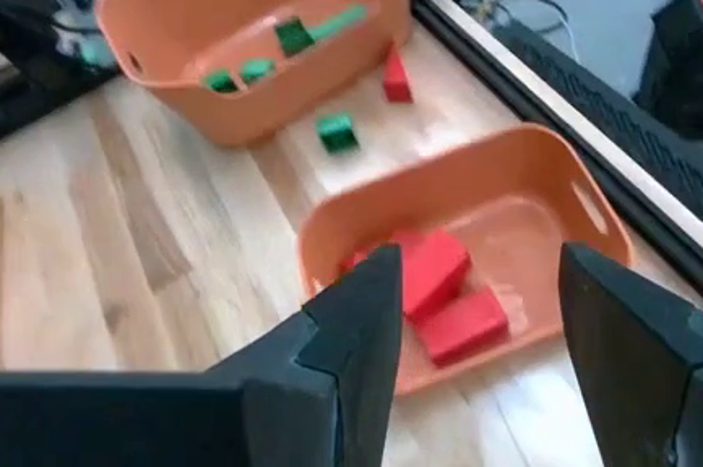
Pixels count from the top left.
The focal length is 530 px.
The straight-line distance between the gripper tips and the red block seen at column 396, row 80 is 407 mm.
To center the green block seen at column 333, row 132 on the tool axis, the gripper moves 96 mm left and 75 mm down.
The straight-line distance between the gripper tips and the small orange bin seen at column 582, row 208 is 288 mm.
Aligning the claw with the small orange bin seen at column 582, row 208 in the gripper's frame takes 101 mm right and 97 mm down.
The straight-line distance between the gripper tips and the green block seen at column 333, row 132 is 395 mm.
